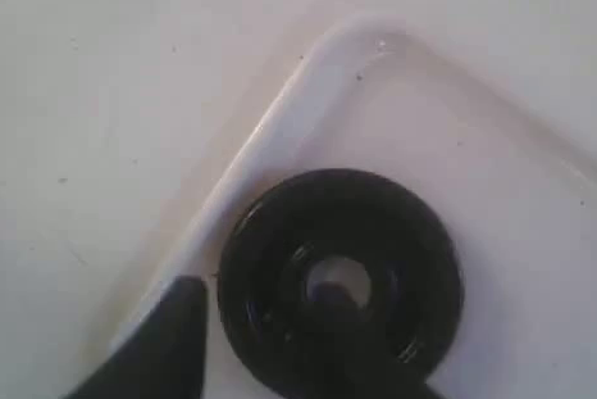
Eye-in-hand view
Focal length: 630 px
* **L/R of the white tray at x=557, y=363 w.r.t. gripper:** Right
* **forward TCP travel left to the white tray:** 10 centimeters
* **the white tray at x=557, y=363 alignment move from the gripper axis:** Right 11 centimeters, down 7 centimeters
